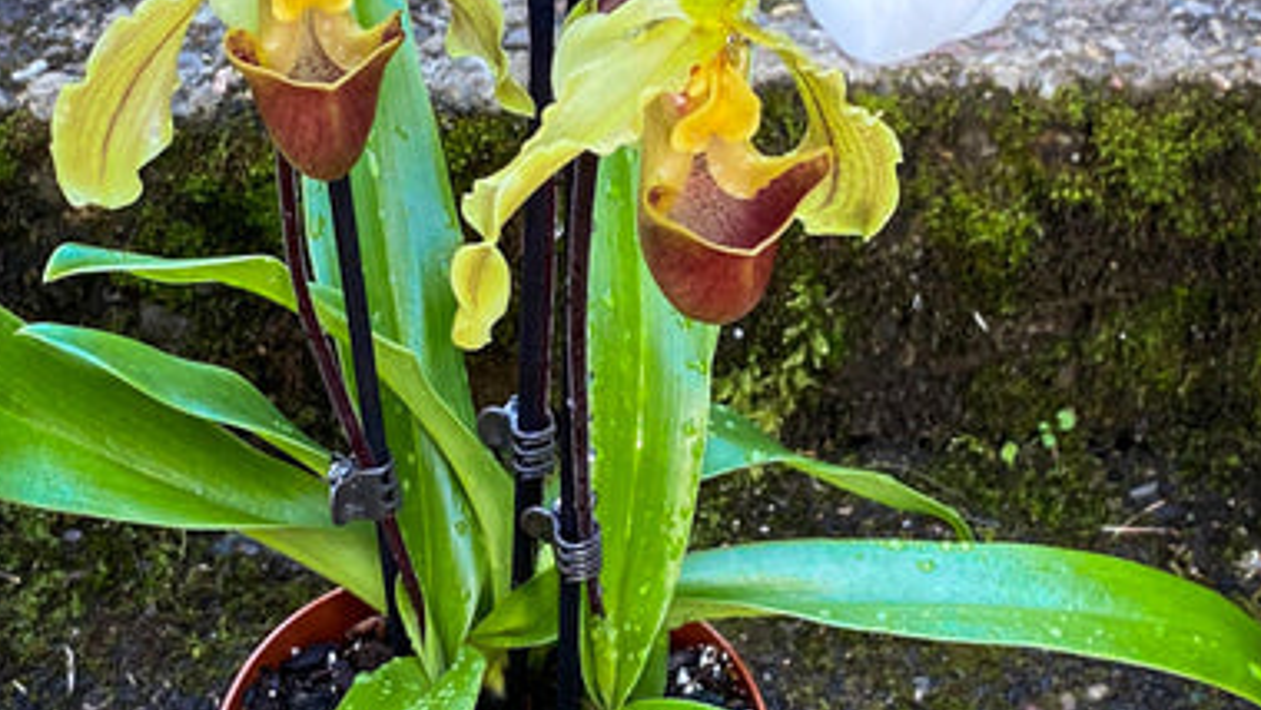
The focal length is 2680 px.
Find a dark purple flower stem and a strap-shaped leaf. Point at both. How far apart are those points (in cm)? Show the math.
Dark purple flower stem: at (579, 369), depth: about 56.3 cm
Strap-shaped leaf: at (642, 436), depth: about 61.4 cm
Offset across the image: about 2.2 cm
Depth offset = 61.4 - 56.3 = 5.1 cm
Total distance = sqrt(offset across the image^2 + depth offset^2) = sqrt(2.2^2 + 5.1^2) = 5.6 cm
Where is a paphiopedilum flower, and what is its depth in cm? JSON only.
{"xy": [681, 44], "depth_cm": 51.6}
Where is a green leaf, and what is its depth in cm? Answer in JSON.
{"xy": [419, 323], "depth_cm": 63.6}
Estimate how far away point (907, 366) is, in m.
0.836
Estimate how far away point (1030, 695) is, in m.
0.776
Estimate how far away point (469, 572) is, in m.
0.629
